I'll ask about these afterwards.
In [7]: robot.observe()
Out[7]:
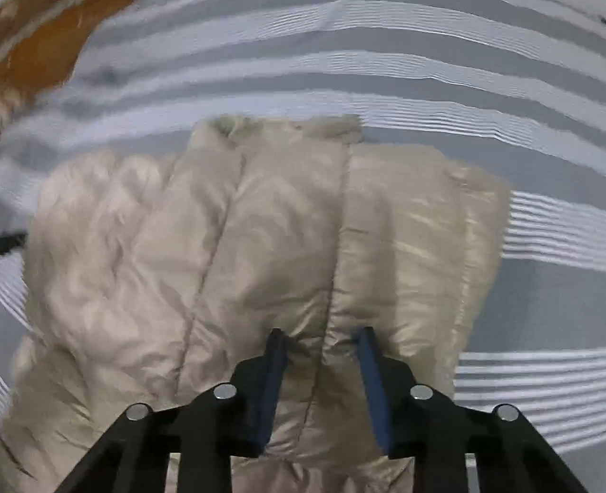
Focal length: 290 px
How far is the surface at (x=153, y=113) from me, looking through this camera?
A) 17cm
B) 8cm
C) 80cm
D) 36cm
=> D) 36cm
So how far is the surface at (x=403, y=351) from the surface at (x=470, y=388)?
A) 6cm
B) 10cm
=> B) 10cm
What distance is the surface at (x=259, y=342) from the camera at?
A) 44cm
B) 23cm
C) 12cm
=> C) 12cm
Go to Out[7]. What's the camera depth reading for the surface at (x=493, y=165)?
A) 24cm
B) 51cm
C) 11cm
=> A) 24cm
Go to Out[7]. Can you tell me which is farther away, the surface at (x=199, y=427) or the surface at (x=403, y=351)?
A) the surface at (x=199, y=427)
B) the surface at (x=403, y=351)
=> B) the surface at (x=403, y=351)
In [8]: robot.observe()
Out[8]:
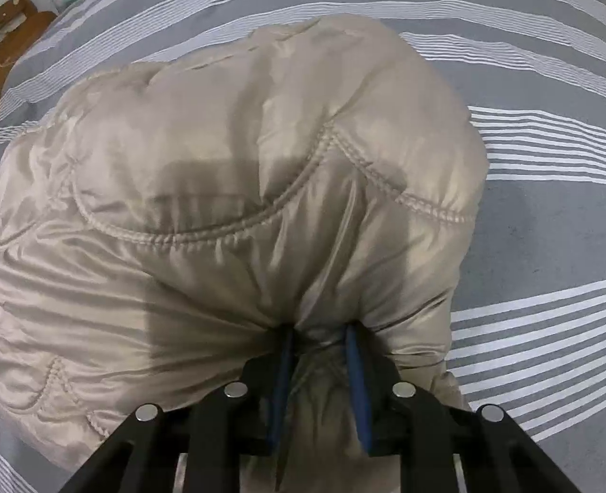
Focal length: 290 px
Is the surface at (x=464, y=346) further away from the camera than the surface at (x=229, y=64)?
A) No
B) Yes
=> B) Yes
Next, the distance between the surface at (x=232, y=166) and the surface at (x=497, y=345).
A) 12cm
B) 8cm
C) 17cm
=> C) 17cm
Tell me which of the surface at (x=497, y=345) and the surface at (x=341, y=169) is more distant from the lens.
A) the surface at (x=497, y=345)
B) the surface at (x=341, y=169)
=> A) the surface at (x=497, y=345)
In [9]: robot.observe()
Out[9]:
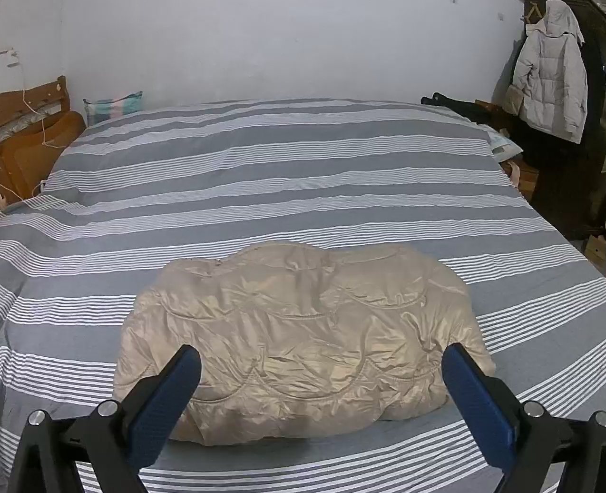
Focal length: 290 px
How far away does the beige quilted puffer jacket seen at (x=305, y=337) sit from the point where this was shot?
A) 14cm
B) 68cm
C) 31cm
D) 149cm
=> C) 31cm
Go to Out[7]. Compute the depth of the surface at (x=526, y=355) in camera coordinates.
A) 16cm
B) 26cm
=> A) 16cm
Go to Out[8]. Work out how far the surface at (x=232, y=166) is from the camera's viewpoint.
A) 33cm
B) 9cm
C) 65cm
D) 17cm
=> B) 9cm
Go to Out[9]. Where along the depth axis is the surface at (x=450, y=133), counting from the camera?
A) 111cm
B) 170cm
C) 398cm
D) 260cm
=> A) 111cm
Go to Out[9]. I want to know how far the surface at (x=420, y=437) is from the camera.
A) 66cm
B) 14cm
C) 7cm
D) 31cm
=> D) 31cm
